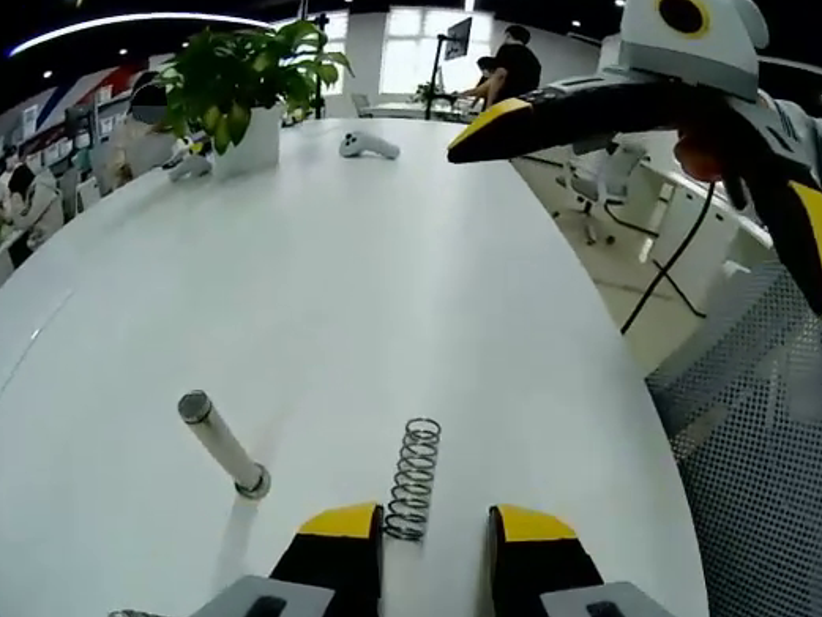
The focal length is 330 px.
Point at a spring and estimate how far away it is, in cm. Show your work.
Position in the image: (411, 480)
Edges: (394, 475), (433, 482)
Span in the image = sqrt((433 - 394)^2 + (482 - 475)^2) = 40 px
True span ≈ 1.7 cm
Distance from the camera = focal length * true span / span in the image = 330 * 1.7 / 40 = 14.0 cm
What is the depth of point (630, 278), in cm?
204.9
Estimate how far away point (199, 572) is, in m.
0.08
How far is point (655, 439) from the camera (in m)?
0.16
